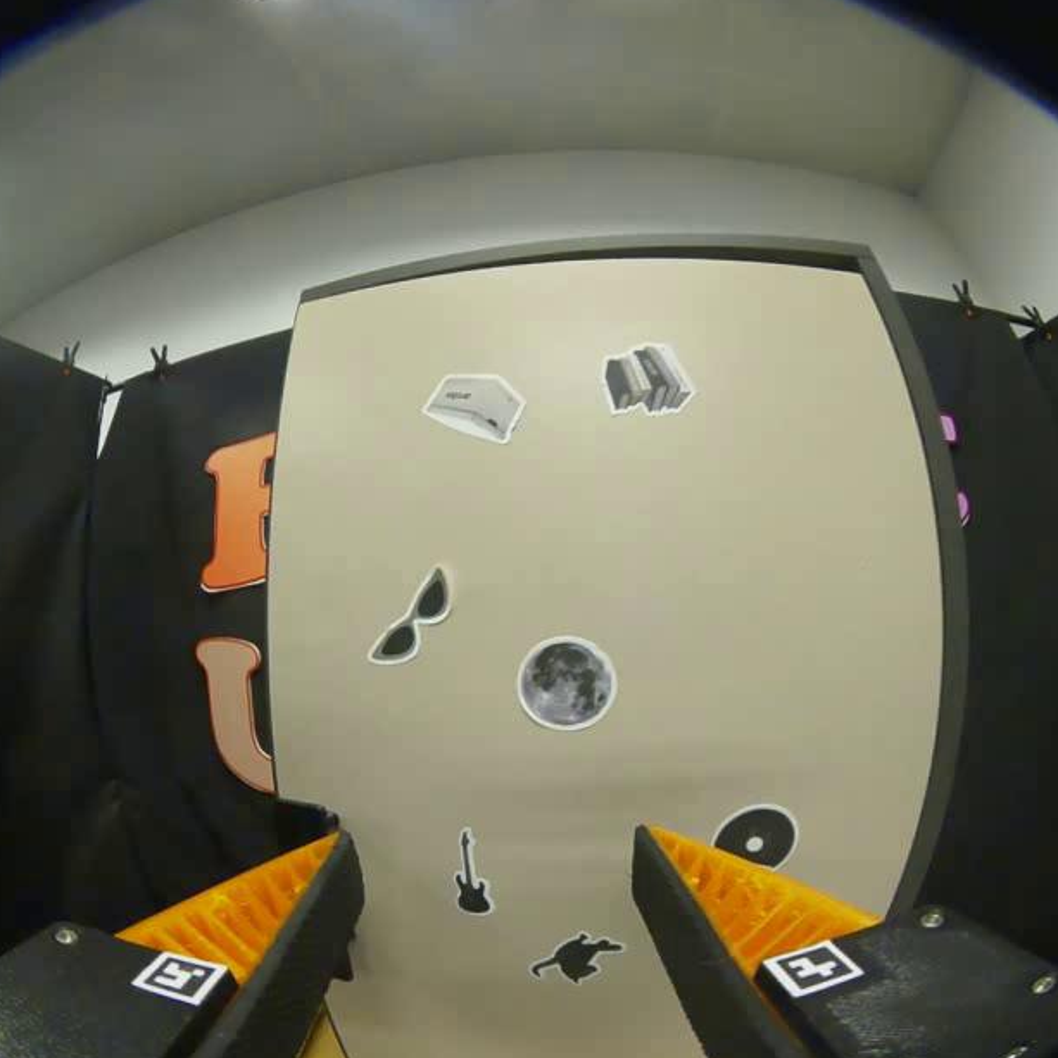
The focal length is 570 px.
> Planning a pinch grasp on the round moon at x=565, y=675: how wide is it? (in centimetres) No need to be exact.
5 centimetres
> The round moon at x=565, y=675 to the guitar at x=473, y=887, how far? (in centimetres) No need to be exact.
14 centimetres
